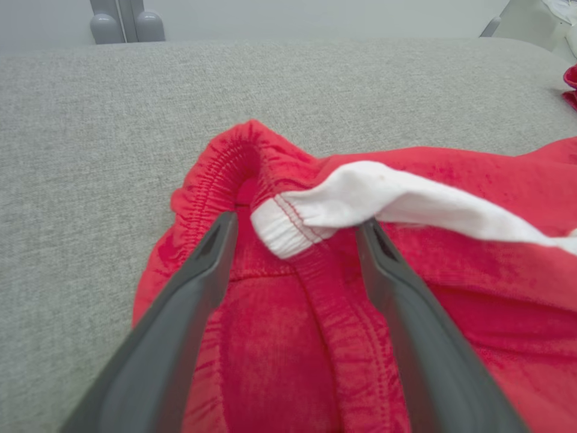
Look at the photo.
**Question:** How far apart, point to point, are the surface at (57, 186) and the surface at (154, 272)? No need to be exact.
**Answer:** 7 cm.

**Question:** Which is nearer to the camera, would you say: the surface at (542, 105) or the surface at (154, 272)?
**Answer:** The surface at (154, 272).

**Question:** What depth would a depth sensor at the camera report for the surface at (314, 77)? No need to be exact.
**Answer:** 22 cm.

